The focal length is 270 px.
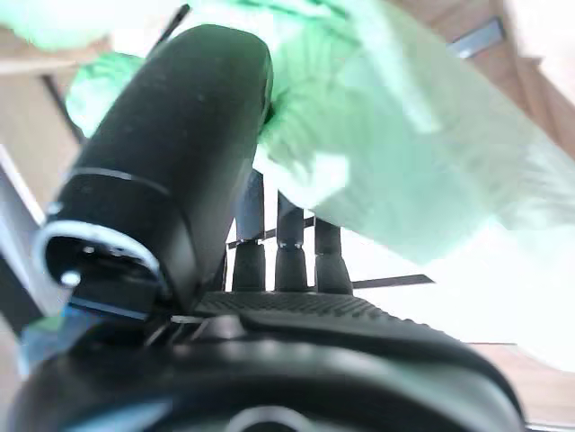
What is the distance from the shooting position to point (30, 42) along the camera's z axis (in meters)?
0.25

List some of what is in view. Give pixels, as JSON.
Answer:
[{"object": "pale green leaves", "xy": [396, 153]}]

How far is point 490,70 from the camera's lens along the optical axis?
0.15m
